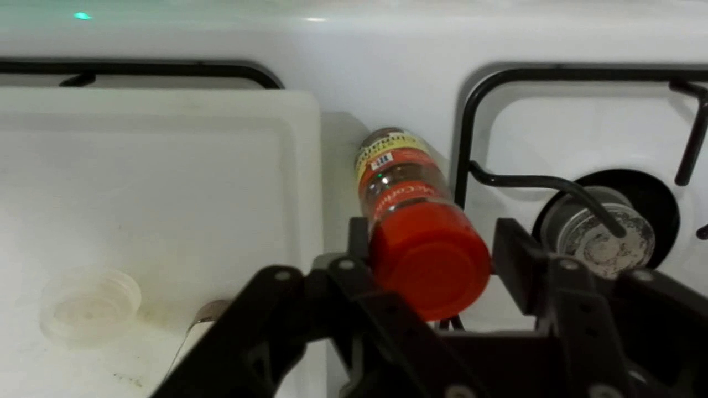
**Can you estimate how far the spot at pixel <77, 100> is from the spot at pixel <141, 164>?
Options: 4.1 centimetres | 1.0 centimetres | 2.1 centimetres**
4.1 centimetres

**Can you estimate how far the orange bottle at <400, 166> is from the spot at pixel <638, 241>?
Options: 28.0 centimetres | 18.4 centimetres | 12.1 centimetres**
18.4 centimetres

**Can you estimate how far the spot at pixel <640, 63> is from the spot at pixel <202, 260>?
Options: 47.5 centimetres | 147.1 centimetres | 83.6 centimetres | 27.0 centimetres**
27.0 centimetres

**Can you estimate how far the spot at pixel <208, 119> is from the spot at pixel <314, 115>?
Options: 5.3 centimetres | 8.3 centimetres**
5.3 centimetres

**Camera distance of the orange bottle at <400, 166>?
Options: 1.9 centimetres | 19.6 centimetres | 9.0 centimetres | 4.1 centimetres**
19.6 centimetres

**is the spot at pixel <314, 115> nearer to camera compared to the spot at pixel <638, 241>
Options: No | Yes**
Yes

**Which is the closer of the two, the spot at pixel <202, 260> or the spot at pixel <208, 119>?
Options: the spot at pixel <208, 119> | the spot at pixel <202, 260>**
the spot at pixel <208, 119>

**How far does the spot at pixel <141, 164> lie from the point of view of this shot?
Options: 9.8 centimetres | 21.3 centimetres**
21.3 centimetres

